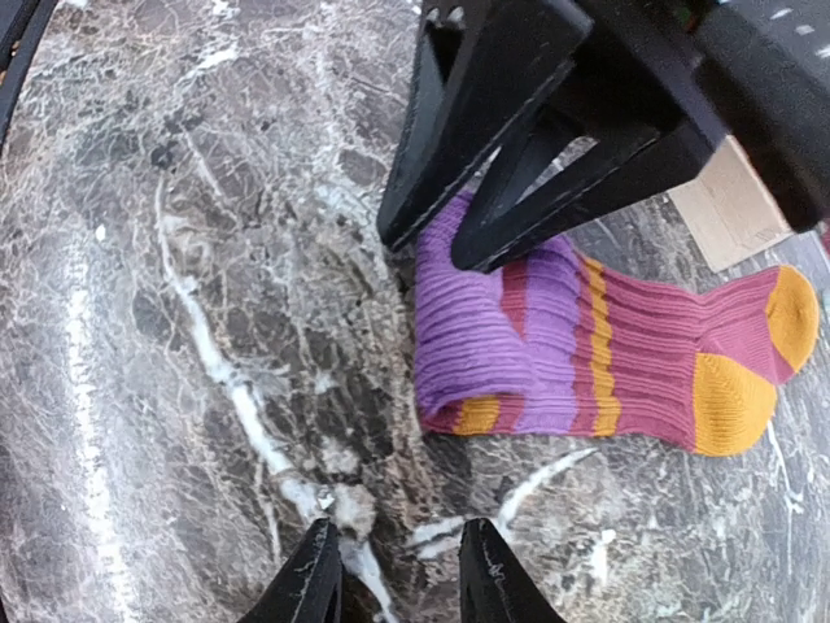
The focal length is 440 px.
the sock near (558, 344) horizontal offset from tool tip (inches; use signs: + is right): 1.9
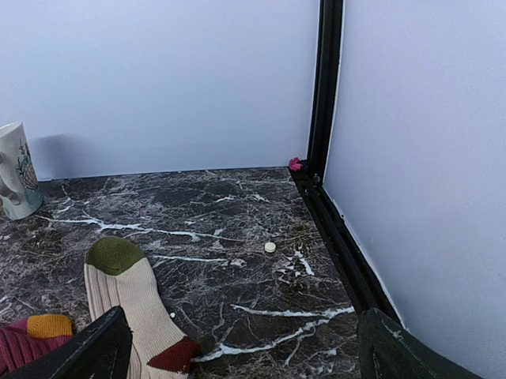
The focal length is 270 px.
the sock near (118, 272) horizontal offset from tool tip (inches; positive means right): -5.3
